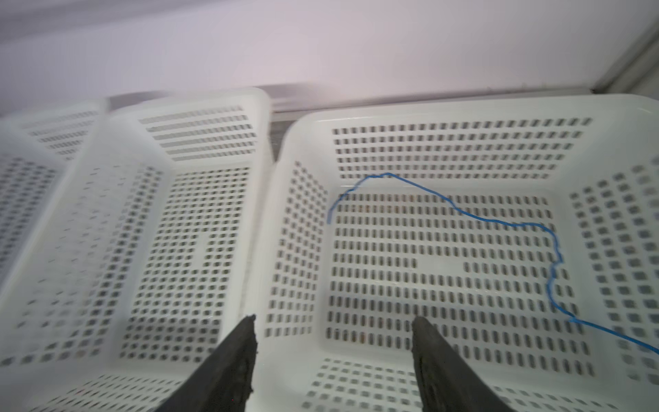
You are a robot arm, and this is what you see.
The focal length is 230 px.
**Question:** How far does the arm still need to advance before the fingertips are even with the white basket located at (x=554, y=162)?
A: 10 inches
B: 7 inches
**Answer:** B

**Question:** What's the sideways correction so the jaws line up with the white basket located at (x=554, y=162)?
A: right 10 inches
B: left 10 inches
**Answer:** A

